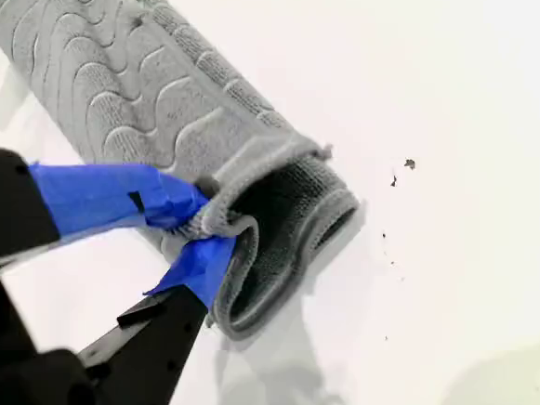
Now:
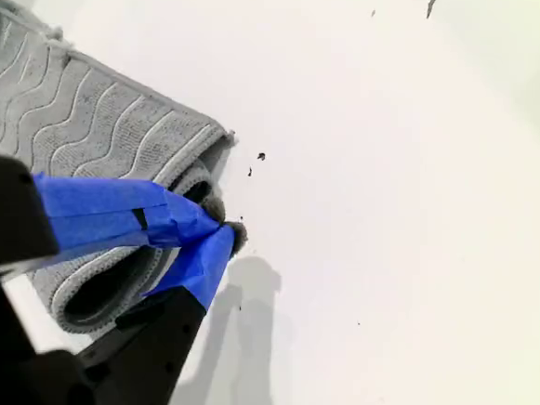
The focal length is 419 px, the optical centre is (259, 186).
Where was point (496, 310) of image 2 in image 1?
out of view
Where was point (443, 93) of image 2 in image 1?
out of view
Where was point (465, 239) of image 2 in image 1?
out of view
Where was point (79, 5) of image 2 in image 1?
out of view
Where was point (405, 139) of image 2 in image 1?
out of view
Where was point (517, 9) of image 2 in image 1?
out of view
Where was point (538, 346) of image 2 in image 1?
out of view
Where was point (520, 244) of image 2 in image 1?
out of view
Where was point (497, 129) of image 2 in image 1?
out of view
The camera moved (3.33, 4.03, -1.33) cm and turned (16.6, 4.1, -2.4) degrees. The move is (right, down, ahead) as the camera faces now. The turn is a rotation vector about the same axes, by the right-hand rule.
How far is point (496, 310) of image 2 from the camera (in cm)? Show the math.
Same point in image 1: out of view, so can't triangulate
Estimated depth ≈ 11.7 cm
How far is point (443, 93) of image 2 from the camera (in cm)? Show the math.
Same point in image 1: out of view, so can't triangulate
Estimated depth ≈ 14.8 cm
